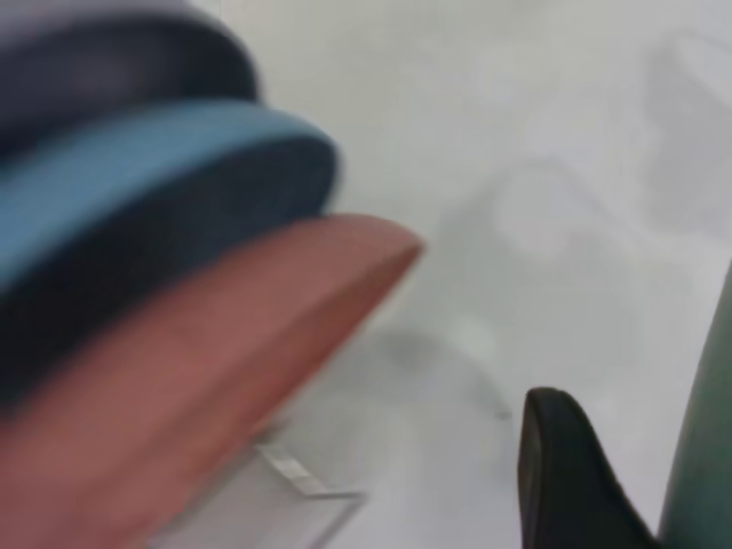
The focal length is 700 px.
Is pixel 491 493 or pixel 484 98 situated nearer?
pixel 491 493

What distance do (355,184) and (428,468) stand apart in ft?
0.516

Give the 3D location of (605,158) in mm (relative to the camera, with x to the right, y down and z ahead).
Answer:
(155, -84, 473)

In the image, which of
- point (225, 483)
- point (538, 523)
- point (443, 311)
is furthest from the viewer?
point (443, 311)

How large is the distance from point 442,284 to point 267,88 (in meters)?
0.145

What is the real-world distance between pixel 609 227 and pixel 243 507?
28.7 cm

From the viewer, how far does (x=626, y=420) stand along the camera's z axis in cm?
41.0

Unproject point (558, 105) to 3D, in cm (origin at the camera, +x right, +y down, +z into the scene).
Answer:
(12.4, -11.9, 47.2)

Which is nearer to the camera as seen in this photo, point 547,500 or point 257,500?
point 547,500

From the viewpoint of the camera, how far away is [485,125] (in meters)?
0.441

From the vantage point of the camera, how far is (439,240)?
40.0cm

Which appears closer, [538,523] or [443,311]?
[538,523]

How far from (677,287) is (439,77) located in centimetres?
20.6

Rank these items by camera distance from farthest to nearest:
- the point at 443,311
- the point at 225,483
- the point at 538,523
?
1. the point at 443,311
2. the point at 225,483
3. the point at 538,523

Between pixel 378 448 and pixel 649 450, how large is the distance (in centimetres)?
17.0

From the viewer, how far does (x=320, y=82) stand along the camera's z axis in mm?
402

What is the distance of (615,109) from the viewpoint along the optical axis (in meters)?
0.491

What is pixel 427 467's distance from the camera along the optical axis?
353 mm

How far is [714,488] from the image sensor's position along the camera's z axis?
0.117 m

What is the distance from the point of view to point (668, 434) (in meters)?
0.419

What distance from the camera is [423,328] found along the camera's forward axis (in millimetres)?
378

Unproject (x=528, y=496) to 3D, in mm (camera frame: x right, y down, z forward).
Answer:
(27, 37, 122)

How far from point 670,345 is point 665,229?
82 mm
